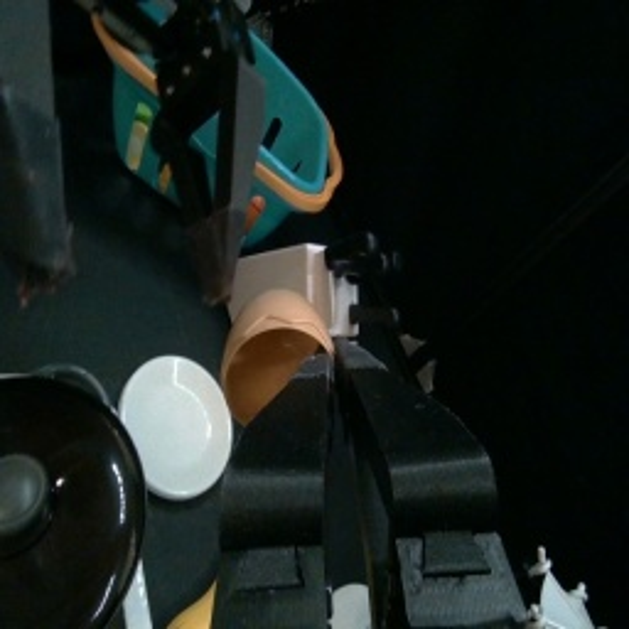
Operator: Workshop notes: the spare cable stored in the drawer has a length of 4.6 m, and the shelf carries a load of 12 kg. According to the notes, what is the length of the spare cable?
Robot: 4.6 m.
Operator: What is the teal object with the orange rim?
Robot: A basket.
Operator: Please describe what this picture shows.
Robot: The picture shows a dark work surface seen from a robot's wrist, with black gripper fingers in the foreground and a basket, a small white plate, an orange-brown hollow object and a dark glossy round lid around them.
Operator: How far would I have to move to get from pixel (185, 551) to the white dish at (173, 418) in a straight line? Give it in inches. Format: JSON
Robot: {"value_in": 3.5}
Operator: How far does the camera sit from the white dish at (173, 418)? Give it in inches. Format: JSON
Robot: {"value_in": 14.3}
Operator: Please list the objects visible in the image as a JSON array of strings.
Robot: ["black gripper fingers", "robot arm", "basket", "pale box-shaped object", "orange-brown hollow object", "small white plate", "dark glossy round lid with a knob"]
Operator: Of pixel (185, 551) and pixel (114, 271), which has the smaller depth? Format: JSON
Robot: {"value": "pixel (185, 551)"}
